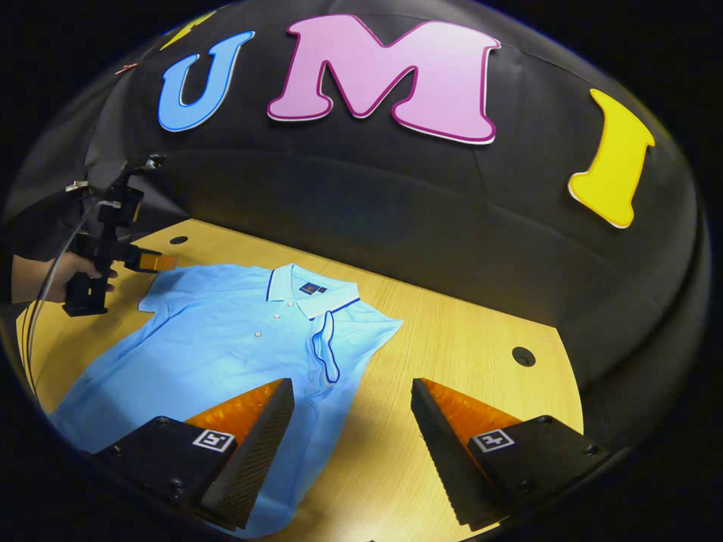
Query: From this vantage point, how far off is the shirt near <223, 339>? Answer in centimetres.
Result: 27.8 cm
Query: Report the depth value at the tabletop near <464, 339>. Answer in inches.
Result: 14.2 in
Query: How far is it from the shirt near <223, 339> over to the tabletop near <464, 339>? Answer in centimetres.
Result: 37.2 cm
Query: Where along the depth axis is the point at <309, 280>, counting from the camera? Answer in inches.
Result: 18.0 in
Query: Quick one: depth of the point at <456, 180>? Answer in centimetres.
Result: 31.6 cm
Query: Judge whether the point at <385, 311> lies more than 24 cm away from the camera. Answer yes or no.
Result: yes
